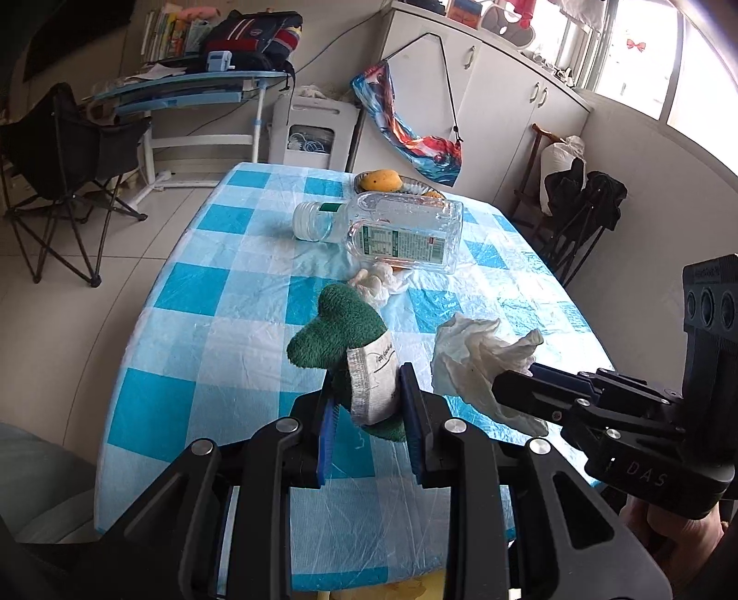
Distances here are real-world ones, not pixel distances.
The point at (379,250) and the point at (358,206) sit about four centimetres from each other.
From where the picture was taken, the point at (379,250) is about twenty-five centimetres away.
Between the point at (483,97) and the point at (330,543), the lens is nearest to the point at (330,543).
The distance from the camera to the point at (358,206) is twenty-four centimetres.
The camera sees the point at (343,322) at a depth of ten centimetres.
